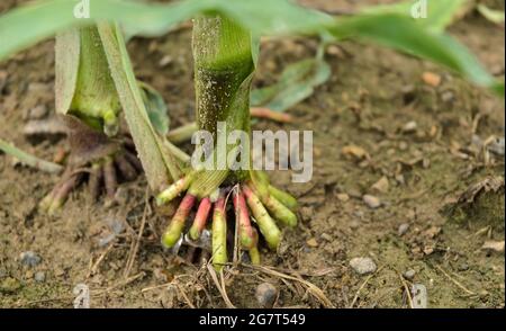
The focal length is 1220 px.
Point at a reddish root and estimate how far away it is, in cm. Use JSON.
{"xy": [219, 234], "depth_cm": 54.4}
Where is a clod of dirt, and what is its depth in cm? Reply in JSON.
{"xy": [44, 127], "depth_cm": 63.2}
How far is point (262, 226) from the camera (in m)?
0.556
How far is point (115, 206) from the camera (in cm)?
59.3
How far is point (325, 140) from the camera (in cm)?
64.3
